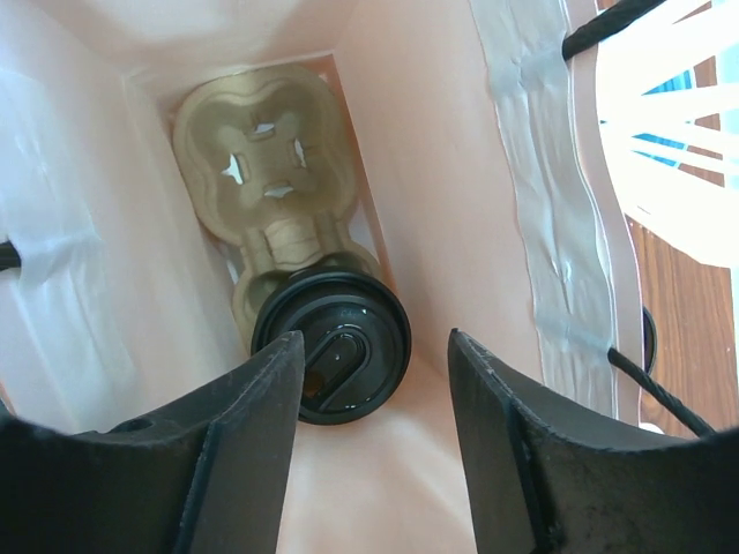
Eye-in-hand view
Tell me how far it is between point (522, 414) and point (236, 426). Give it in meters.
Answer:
about 0.050 meters
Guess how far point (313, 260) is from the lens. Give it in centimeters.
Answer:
about 32.8 centimeters
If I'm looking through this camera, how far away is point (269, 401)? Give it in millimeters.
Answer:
about 102 millimeters
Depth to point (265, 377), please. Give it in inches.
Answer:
about 4.0 inches
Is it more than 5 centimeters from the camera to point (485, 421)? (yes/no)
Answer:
yes
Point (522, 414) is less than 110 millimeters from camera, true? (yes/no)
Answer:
yes
